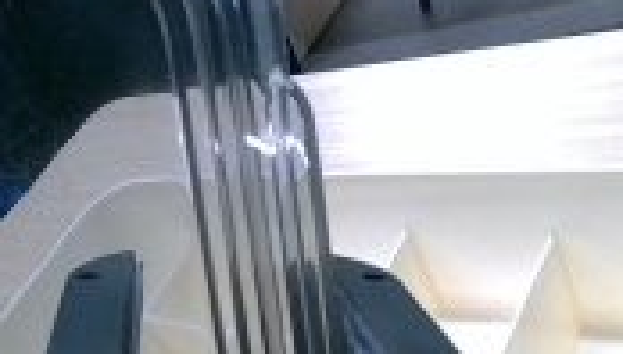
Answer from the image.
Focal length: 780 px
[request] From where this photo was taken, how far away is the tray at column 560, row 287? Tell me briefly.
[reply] About 29.4 centimetres.
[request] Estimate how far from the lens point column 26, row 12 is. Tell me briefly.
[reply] Estimated at 15.4 centimetres.
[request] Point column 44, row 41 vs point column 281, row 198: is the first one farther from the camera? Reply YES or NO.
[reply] YES.
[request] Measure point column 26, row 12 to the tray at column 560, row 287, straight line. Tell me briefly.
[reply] 21.3 centimetres
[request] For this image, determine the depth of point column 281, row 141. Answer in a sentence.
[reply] Its depth is about 9.4 centimetres.
